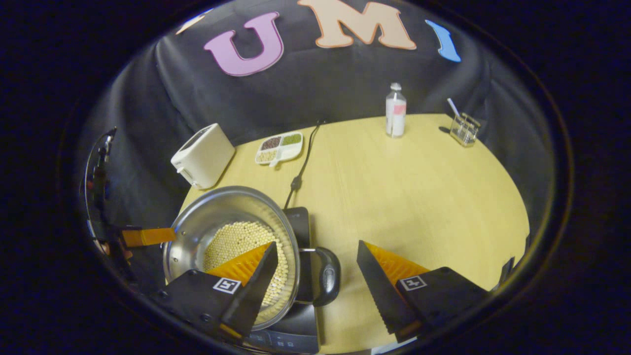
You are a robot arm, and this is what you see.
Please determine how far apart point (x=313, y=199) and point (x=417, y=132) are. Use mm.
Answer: 442 millimetres
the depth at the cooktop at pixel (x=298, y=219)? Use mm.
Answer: 243 millimetres
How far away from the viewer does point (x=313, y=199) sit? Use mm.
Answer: 341 millimetres
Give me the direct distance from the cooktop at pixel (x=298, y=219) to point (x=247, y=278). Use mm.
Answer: 164 millimetres
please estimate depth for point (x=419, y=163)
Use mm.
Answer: 345 millimetres
